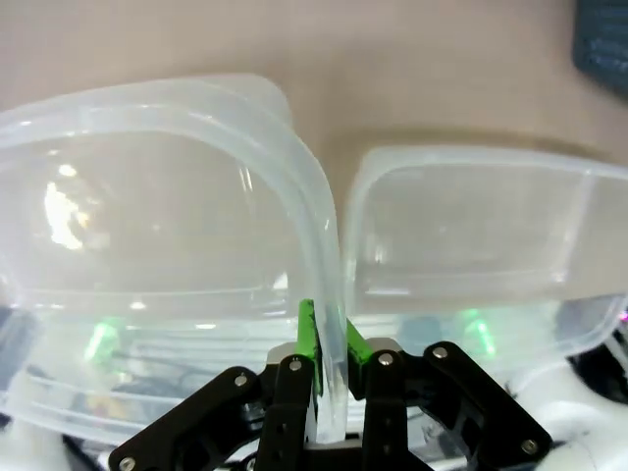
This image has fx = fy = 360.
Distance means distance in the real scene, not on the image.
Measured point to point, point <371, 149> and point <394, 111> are 0.04 metres apart.
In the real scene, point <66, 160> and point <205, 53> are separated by 0.18 metres, point to point.
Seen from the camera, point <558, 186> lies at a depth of 0.32 metres.
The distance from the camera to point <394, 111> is 0.29 metres.
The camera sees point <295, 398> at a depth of 0.09 metres.
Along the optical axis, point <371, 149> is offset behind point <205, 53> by 0.05 metres.
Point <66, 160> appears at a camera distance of 0.30 metres.
